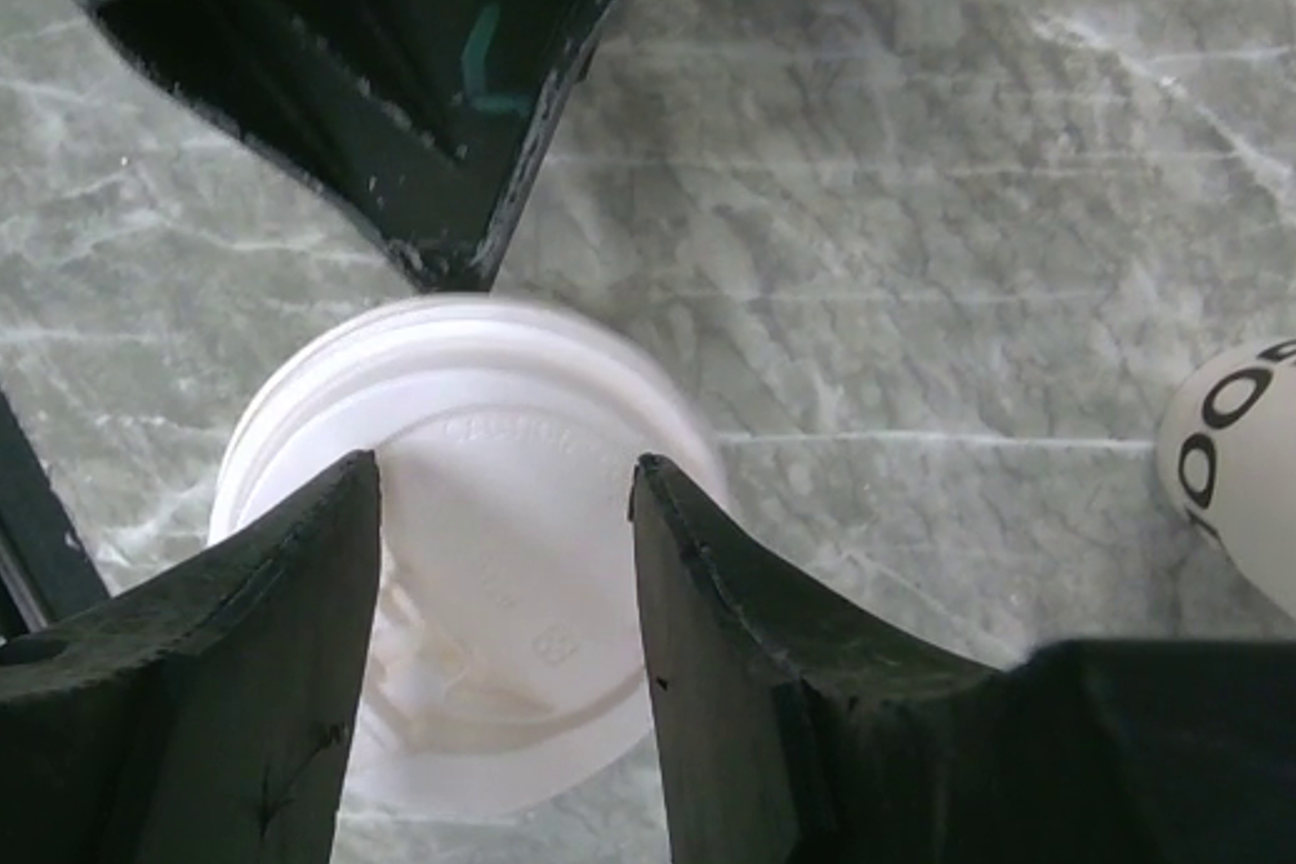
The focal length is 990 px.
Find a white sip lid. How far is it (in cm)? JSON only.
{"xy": [505, 415], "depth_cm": 15.0}
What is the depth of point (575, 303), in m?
0.271
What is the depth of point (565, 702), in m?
0.157
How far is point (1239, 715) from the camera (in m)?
0.032
